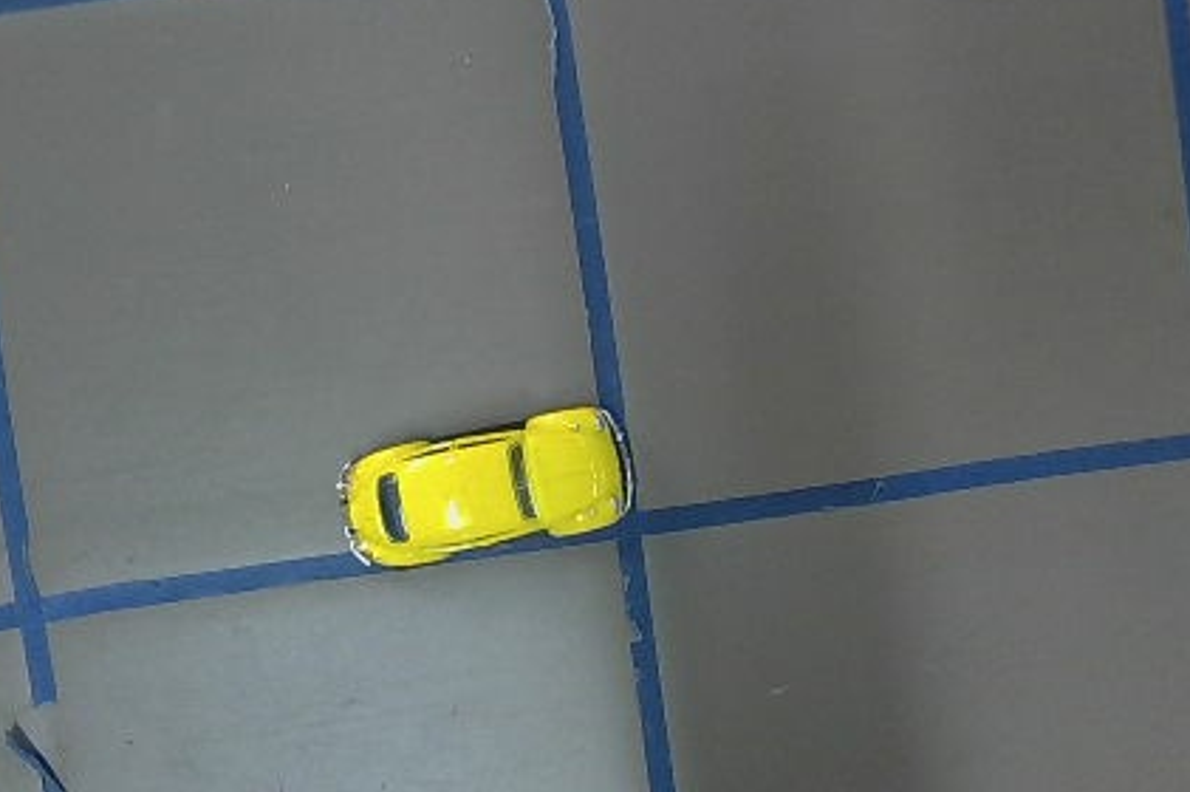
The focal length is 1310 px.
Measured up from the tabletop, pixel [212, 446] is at 0.0 cm.
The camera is 51.9 cm above the tabletop.
